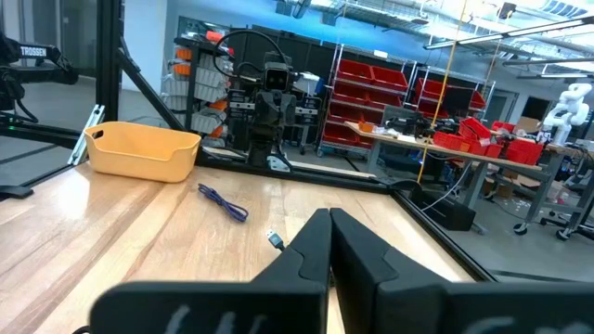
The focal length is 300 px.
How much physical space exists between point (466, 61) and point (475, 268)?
5512 millimetres

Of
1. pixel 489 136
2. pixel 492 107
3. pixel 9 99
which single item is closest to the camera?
pixel 9 99

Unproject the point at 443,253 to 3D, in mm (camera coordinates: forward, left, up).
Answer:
(532, -258, -151)

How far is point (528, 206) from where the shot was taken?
3.608m

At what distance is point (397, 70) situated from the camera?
4.237 meters

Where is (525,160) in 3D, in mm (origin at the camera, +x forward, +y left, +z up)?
(2616, -1999, 76)

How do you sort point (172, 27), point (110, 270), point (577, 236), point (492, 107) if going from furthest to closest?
point (492, 107)
point (172, 27)
point (577, 236)
point (110, 270)

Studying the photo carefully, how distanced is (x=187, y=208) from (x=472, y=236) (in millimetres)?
2846

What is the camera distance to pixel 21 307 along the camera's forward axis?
0.268 m

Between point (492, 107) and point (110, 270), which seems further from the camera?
point (492, 107)

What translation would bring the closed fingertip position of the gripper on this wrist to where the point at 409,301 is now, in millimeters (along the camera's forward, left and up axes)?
(-65, -6, -1)

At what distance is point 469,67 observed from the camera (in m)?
4.993

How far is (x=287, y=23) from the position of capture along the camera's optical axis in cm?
461.7

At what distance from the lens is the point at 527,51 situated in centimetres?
469.3

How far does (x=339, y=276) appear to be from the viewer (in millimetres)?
87

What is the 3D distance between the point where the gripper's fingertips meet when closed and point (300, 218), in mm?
450

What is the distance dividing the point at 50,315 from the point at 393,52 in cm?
531.9

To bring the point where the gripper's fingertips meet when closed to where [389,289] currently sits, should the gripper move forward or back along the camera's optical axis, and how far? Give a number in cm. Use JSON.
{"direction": "back", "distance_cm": 5.5}

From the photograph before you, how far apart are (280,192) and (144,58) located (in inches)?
182.06

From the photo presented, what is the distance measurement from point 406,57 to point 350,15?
1148 mm

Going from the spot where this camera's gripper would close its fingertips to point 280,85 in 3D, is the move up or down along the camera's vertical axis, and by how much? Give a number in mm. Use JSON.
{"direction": "up", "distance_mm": 178}

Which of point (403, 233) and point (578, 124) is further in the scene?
point (578, 124)

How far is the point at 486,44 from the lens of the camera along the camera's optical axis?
189.33 inches

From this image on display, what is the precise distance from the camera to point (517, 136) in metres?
2.939

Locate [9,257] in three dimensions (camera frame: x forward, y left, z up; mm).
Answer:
(322, 311, -96)

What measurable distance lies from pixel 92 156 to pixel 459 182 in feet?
10.593

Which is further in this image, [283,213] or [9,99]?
[9,99]
